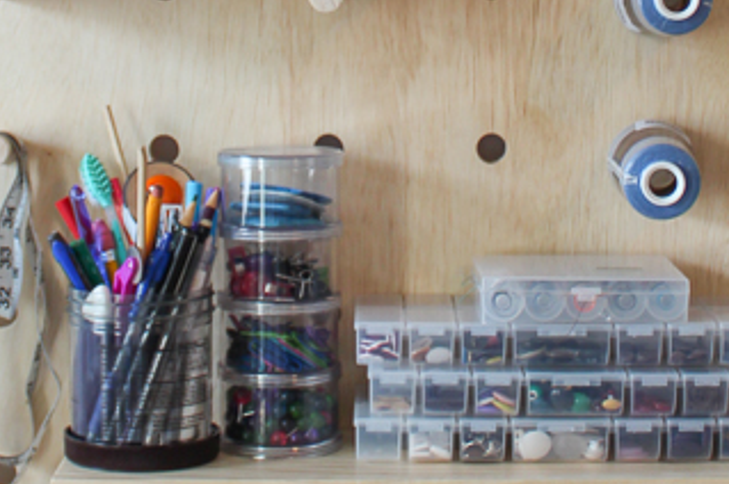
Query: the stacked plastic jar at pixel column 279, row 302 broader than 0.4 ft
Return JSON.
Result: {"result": false}
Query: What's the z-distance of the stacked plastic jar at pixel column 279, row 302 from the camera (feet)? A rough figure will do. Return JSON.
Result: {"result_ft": 4}
